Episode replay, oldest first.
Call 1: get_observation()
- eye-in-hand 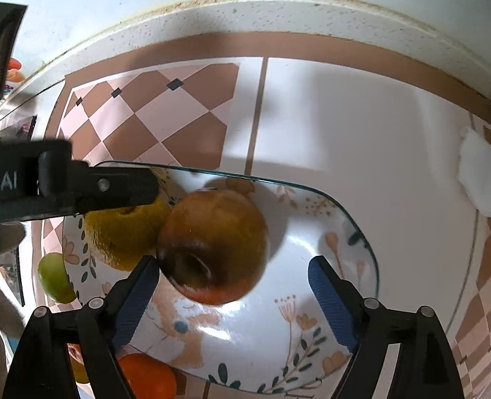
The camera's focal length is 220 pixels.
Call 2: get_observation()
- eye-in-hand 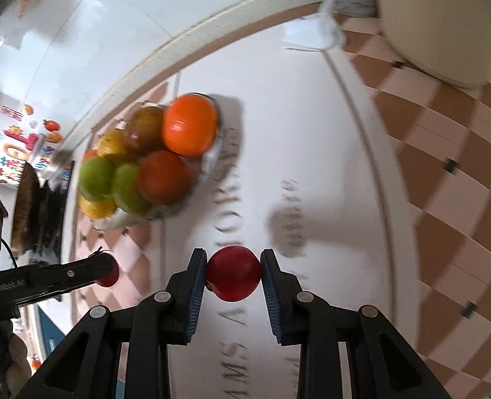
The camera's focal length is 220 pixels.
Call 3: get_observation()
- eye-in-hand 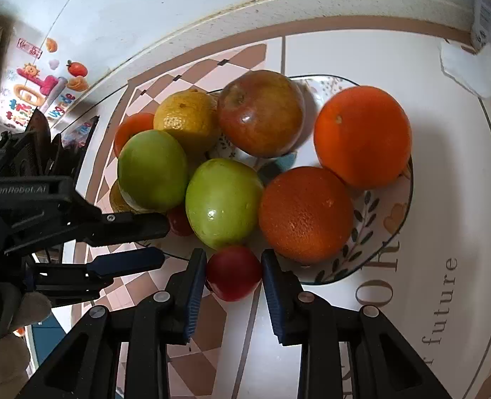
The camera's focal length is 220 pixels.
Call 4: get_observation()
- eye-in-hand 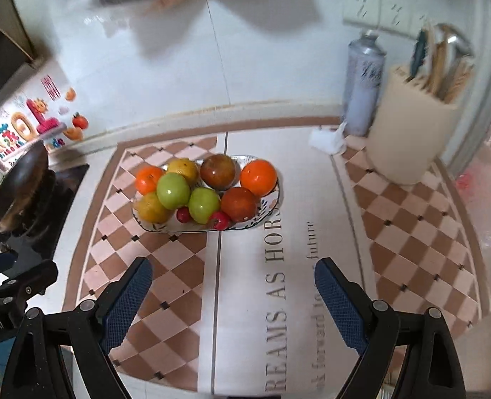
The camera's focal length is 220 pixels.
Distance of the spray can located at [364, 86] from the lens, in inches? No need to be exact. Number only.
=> 14
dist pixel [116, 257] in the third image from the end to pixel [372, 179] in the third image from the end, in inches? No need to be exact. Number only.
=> 13
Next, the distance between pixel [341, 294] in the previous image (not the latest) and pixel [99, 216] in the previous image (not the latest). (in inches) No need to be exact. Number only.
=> 7
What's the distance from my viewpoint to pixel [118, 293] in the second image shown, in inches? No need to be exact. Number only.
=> 10
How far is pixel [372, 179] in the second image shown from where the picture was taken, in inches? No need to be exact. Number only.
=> 6
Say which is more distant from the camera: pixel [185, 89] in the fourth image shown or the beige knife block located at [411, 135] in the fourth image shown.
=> pixel [185, 89] in the fourth image shown
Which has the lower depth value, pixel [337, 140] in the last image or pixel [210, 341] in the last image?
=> pixel [210, 341] in the last image
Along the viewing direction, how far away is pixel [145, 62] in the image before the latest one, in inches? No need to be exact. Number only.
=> 12
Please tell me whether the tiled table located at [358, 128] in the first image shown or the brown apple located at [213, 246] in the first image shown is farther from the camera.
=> tiled table
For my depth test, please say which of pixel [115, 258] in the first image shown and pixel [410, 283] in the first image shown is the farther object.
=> pixel [410, 283] in the first image shown
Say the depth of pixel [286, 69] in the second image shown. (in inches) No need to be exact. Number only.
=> 9
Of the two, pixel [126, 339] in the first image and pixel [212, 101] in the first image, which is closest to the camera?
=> pixel [126, 339] in the first image
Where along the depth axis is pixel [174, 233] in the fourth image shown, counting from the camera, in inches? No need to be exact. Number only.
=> 15
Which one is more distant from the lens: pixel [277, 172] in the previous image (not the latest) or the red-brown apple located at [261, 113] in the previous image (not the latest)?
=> pixel [277, 172] in the previous image (not the latest)
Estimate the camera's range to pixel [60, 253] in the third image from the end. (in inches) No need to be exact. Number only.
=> 16
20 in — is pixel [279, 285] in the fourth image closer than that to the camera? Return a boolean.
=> true
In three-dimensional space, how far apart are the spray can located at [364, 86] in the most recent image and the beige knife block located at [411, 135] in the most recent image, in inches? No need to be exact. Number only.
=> 6
